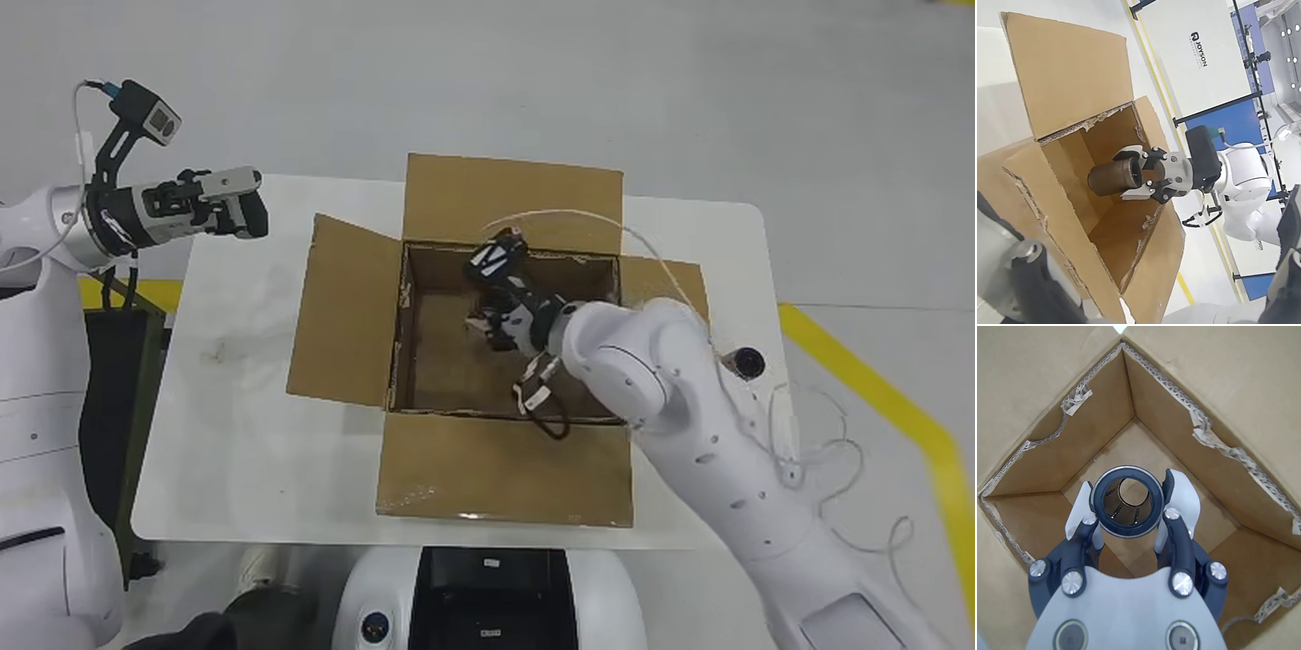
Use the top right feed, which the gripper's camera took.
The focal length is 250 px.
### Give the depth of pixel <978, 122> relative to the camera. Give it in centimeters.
40.0

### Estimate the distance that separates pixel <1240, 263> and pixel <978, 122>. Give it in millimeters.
4149

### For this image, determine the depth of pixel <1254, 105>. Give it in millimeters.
2931

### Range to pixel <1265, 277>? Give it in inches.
142.9

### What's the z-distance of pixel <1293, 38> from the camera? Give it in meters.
6.816

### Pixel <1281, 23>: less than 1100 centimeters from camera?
Yes.

